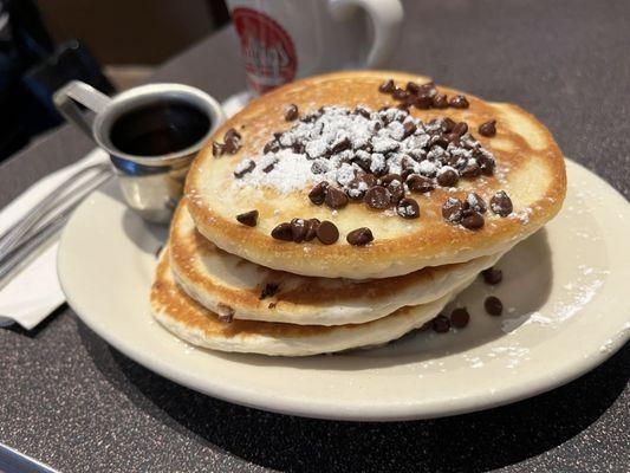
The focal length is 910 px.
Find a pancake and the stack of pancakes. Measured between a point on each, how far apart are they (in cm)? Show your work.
Pancake: at (391, 231), depth ≈ 32.2 cm
Stack of pancakes: at (350, 213), depth ≈ 33.0 cm
Difference in the image plane ≈ 1.6 cm
Depth difference = 33.0 − 32.2 = 0.8 cm
Distance = √(difference in the image plane² + depth difference²) = √(1.6² + 0.8²) = 1.8 cm
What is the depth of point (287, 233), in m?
0.322
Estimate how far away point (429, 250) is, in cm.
31.6
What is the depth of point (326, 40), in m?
0.470
